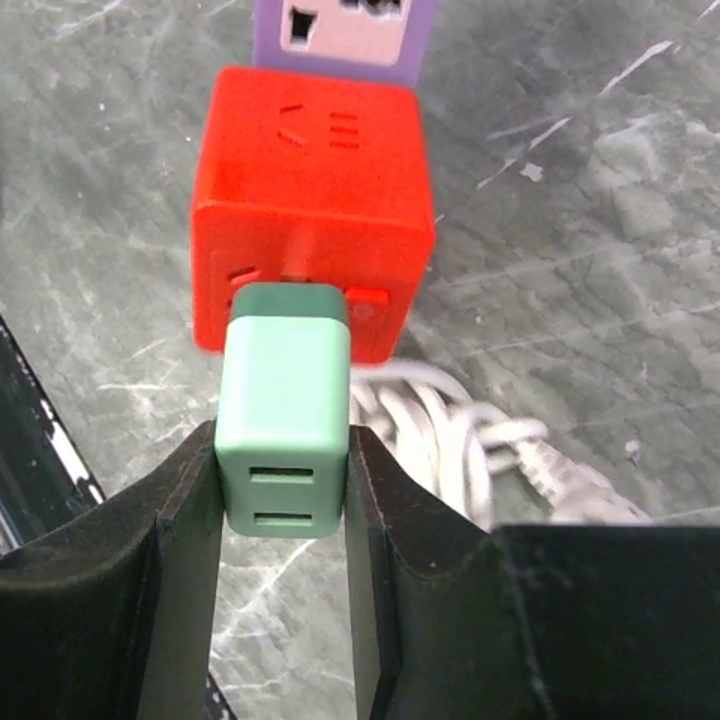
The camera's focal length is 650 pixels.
So how long's the teal plug at (287,345)? I need it in millimeters.
Answer: ~55 mm
Any idea how wide the teal plug at (287,345) is? I need it in millimeters.
Answer: ~25 mm
What's the length of the vector from the red cube adapter at (314,213) to the purple power strip at (341,38)? I need it in millimeters.
Answer: ~60 mm
So how far away from us is the purple power strip at (341,38) in this picture? I need it in millimeters.
Answer: ~177 mm
